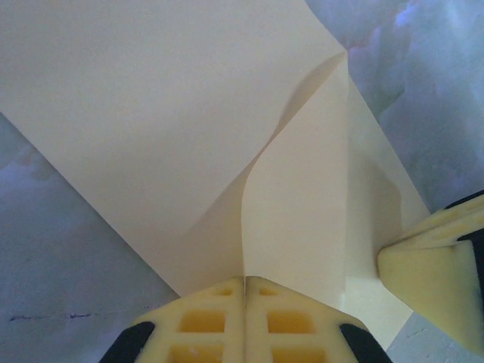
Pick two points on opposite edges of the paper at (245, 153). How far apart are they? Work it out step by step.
Actual span ≈ 12.4 cm
Edges: (42, 153), (393, 153)
Span in pixels = 393 − 42 = 351 px
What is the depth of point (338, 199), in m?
0.113
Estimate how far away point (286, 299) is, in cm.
7.5
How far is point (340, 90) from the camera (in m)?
0.113
